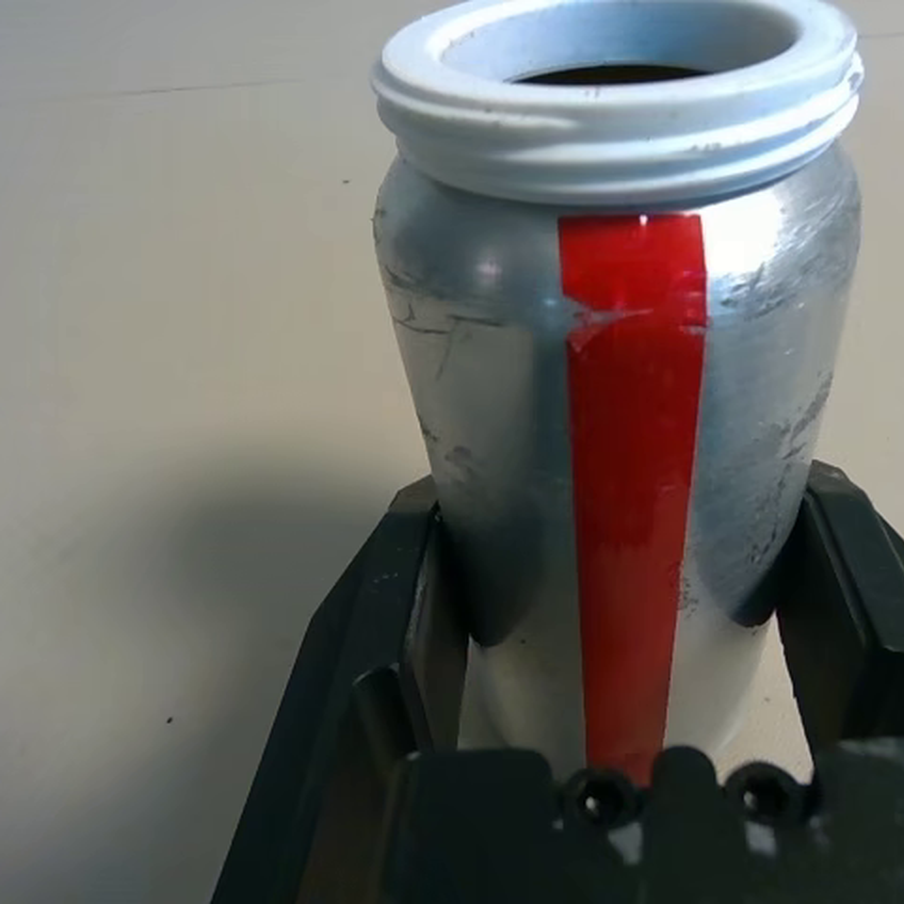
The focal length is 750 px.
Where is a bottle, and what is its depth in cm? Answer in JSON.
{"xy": [616, 375], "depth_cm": 6.8}
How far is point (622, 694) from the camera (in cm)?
9.9
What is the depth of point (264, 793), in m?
0.067
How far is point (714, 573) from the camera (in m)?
0.090
